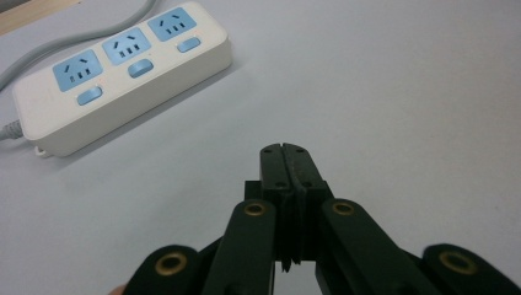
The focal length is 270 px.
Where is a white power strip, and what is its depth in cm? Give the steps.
Location: (80, 97)
Endpoints: (22, 128), (222, 28)
Apparent span = sqrt((222 - 22)^2 + (128 - 28)^2) = 224 px
True span ≈ 16.4 cm
Distance = focal length * true span / apparent span = 270 * 16.4 / 224 = 19.8 cm
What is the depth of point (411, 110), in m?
0.203
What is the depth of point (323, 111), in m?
0.208
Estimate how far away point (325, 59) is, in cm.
23.5
